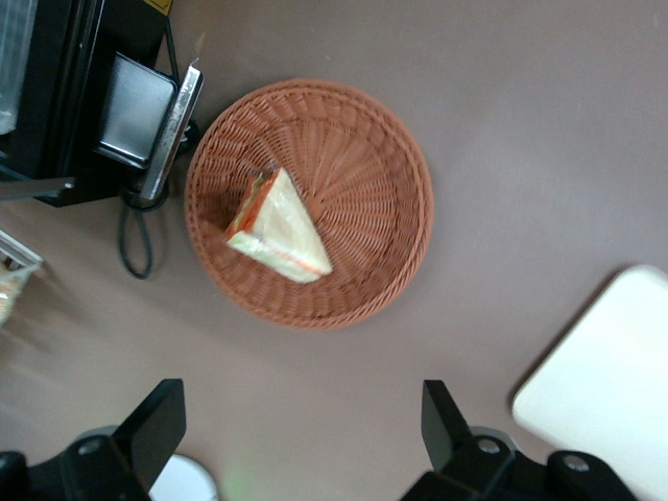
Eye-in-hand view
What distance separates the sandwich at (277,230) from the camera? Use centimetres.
Estimated at 42.9 cm.
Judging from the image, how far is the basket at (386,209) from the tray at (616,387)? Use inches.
~15.9 in
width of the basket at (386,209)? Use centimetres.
Best guess: 29.0 cm.
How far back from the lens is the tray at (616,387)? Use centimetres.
Its depth is about 55.3 cm.
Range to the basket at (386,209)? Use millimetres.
The camera is 503 mm from the basket at (386,209).
